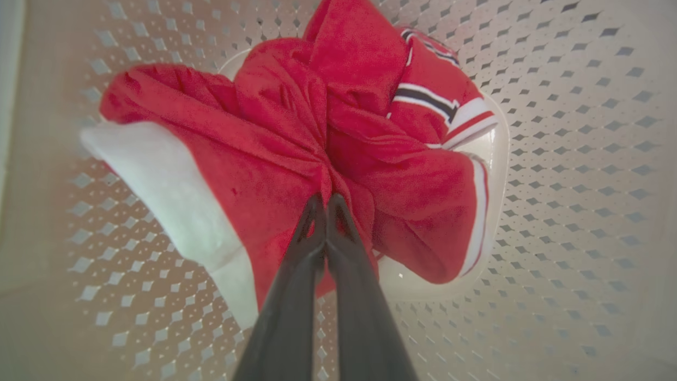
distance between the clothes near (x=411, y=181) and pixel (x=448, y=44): 10.8 cm
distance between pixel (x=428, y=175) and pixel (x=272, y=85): 9.3 cm
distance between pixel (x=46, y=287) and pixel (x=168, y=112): 8.8 cm
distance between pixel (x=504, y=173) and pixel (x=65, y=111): 29.4 cm
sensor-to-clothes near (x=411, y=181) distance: 14.7 cm
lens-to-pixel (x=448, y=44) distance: 18.2 cm
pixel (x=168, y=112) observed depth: 12.2 cm
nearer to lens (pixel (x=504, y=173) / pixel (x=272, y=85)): pixel (x=272, y=85)
